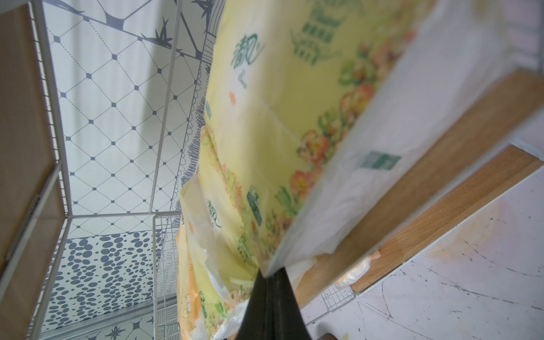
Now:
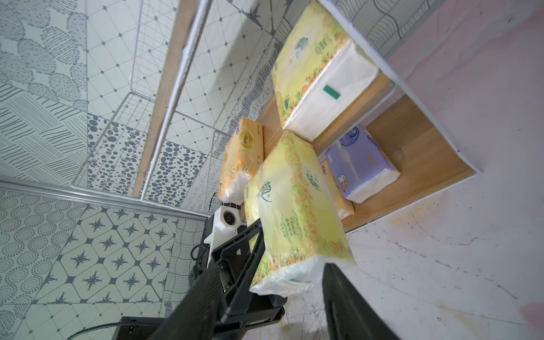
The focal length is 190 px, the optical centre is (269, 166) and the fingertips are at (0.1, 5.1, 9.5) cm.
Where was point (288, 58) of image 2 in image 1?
[227, 90]
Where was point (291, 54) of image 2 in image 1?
[229, 80]
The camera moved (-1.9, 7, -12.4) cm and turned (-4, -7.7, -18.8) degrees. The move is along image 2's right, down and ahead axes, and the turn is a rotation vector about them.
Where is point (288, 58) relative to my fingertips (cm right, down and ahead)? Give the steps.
Same point in image 1: (227, 90)
Lens distortion: small, but non-square pixels can throw off triangulation
Estimated depth ≈ 22.2 cm
Right of the camera ≈ 2.3 cm
Down from the camera ≈ -11.7 cm
Offset = (right, down, depth) − fingertips = (2.3, -11.7, 22.2) − (0.1, 5.1, 9.5) = (2.2, -16.8, 12.7) cm
Between the fingers? no
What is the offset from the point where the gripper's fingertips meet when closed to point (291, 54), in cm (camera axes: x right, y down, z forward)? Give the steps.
Same point in image 1: (229, 80)
Lens distortion: small
With the camera's turn undone = (229, 80) rotated by (4, 7.7, 18.8) degrees = (286, 60)
Disparity in y = 60 − 54 = 6 px, too small to triangulate
Estimated depth ≈ 21.8 cm
Right of the camera ≈ 2.5 cm
Down from the camera ≈ -12.0 cm
Offset = (right, down, depth) − fingertips = (2.5, -12.0, 21.8) − (0.1, 5.1, 9.5) = (2.4, -17.1, 12.3) cm
Between the fingers? no
